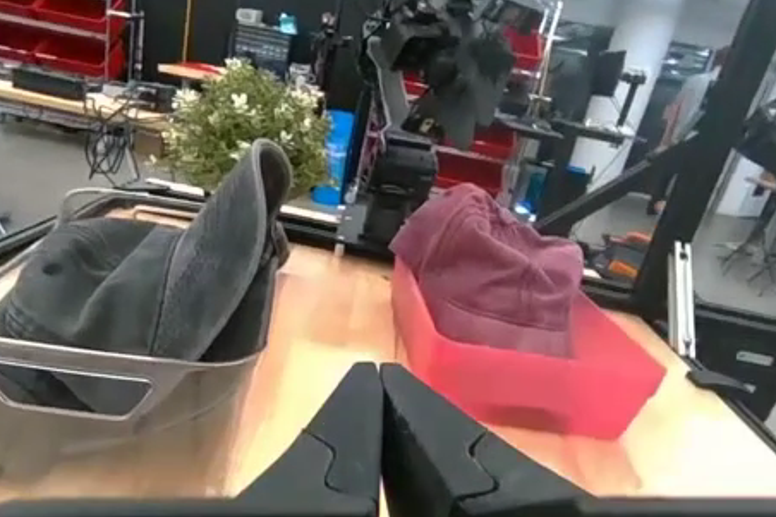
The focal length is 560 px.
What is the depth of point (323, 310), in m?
0.588
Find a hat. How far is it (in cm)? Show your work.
Location: (498, 273)
Edge pixels: (395, 253), (581, 280)
Size in the image = sqrt((581 - 395)^2 + (280 - 253)^2) = 188 px
Real size: about 17.1 cm
Distance = focal length * real size / size in the image = 560 * 17.1 / 188 = 50.9 cm
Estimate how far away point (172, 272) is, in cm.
30.5
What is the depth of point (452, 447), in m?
0.071
